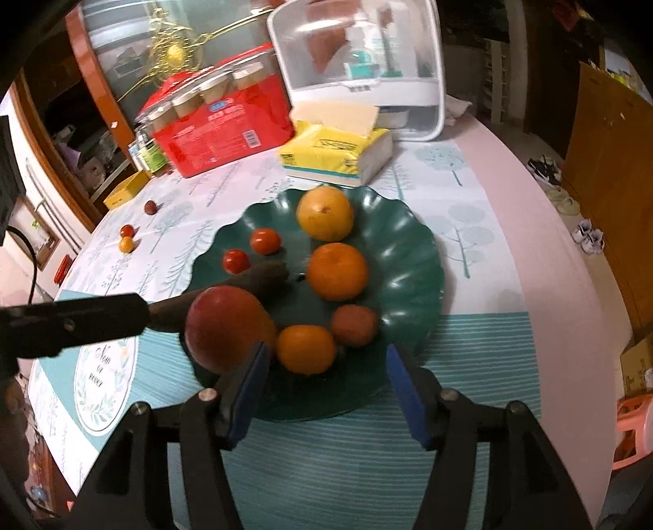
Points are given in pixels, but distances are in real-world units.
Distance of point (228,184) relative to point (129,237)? ~8.7 inches.
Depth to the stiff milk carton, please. Not in the image.
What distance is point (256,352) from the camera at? ~4.2 inches.
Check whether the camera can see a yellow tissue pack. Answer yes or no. Yes.
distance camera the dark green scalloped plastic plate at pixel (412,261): ~7.9 inches.
